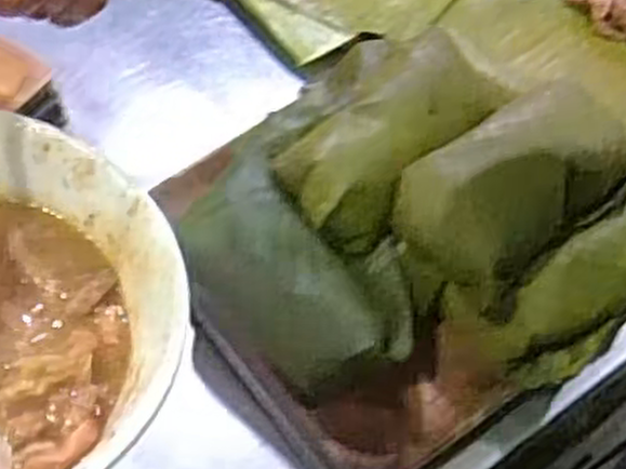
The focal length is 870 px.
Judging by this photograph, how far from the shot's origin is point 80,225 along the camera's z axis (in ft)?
1.13

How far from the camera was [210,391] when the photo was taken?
558mm

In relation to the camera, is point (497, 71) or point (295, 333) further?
point (497, 71)

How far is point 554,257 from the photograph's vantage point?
519mm

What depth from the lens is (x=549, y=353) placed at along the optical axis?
0.53m

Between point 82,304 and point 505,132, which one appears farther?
point 505,132

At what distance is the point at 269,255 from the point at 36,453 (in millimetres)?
252

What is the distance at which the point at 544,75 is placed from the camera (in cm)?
67.4

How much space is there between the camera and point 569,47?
68.7cm

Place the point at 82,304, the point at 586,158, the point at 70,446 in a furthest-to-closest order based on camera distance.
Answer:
the point at 586,158, the point at 82,304, the point at 70,446

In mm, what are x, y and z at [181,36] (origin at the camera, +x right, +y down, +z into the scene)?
(-110, -165, 734)

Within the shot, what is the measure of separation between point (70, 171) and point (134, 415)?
4.29 inches

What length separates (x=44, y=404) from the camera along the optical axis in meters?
0.29

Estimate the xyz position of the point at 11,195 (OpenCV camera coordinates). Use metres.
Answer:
(-0.120, -0.016, 0.347)

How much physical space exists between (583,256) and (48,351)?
339 millimetres

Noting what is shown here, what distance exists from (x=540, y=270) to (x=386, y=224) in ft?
0.31

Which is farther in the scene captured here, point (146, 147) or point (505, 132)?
point (146, 147)

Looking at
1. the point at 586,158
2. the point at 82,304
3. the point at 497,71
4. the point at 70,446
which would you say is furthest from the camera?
the point at 497,71

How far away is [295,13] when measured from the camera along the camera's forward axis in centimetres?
70.5

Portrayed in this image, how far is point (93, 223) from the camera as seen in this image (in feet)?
1.12

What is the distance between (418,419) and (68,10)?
326mm

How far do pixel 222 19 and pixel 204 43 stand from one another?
25mm

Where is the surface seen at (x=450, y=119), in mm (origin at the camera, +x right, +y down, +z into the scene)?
(84, -70, 539)
